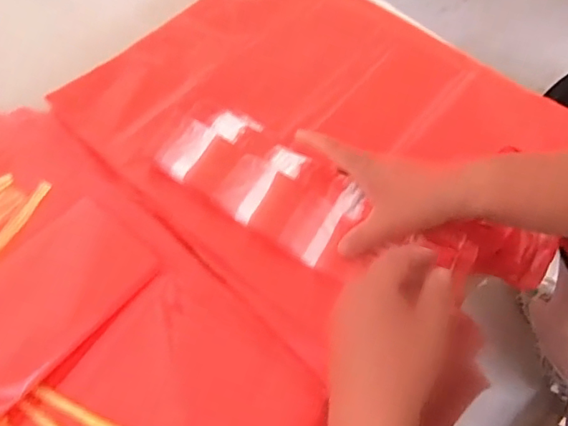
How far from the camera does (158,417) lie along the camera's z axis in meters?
0.418

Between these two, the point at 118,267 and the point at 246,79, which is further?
the point at 246,79

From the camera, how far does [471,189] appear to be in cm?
42.0

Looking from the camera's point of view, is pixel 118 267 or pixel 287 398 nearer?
pixel 287 398

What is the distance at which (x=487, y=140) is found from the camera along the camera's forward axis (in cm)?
53.2

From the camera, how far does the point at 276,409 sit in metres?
0.420

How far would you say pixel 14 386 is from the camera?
42.8 centimetres

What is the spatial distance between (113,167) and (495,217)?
14.42 inches

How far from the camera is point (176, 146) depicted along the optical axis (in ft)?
1.710

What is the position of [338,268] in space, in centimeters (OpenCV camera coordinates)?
(4.9, 4.8, 45.8)

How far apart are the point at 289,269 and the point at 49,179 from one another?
0.264m

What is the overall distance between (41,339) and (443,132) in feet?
1.386

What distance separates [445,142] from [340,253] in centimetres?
18.3

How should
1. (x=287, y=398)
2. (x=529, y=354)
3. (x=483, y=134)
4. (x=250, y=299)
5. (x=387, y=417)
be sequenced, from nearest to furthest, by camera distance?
(x=387, y=417) < (x=287, y=398) < (x=250, y=299) < (x=483, y=134) < (x=529, y=354)

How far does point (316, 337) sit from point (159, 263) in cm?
15.7

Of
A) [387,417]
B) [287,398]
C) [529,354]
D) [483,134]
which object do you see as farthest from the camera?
[529,354]

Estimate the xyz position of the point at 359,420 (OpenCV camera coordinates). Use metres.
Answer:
(0.046, 0.123, 0.316)

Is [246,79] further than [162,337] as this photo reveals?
Yes

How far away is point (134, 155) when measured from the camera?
0.533m

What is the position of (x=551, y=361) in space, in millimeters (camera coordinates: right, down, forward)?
(414, 230, 785)

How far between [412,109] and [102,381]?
400 mm

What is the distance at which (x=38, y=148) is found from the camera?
0.556m

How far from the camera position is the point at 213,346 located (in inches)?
17.71
